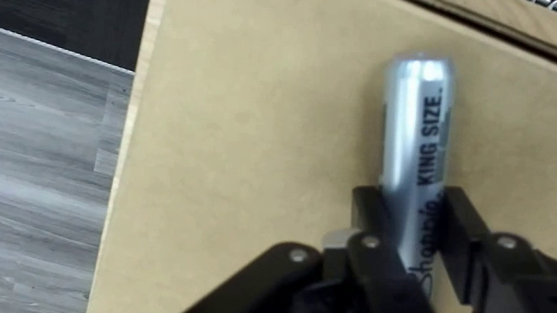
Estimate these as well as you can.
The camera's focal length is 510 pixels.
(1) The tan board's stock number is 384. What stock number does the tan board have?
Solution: The tan board's stock number is 384.
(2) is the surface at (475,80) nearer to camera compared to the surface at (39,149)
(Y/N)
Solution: Y
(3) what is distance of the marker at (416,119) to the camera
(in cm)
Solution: 14.7
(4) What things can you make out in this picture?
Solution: Silver marker, black gripper, tan board, grey wood-look floor
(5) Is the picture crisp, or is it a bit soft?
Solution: A bit soft and blurry
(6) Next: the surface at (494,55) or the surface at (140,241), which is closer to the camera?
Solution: surface at (494,55)
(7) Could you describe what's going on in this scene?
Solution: A black gripper reaches in from the bottom edge, with its fingers on either side of a silver marker with black lettering. Beneath them is a plain tan board, and a grey wood-look floor shows on the left.
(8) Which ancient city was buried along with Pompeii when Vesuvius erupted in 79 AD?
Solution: Herculaneum was buried in the same eruption.
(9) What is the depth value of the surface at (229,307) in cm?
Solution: 10.1
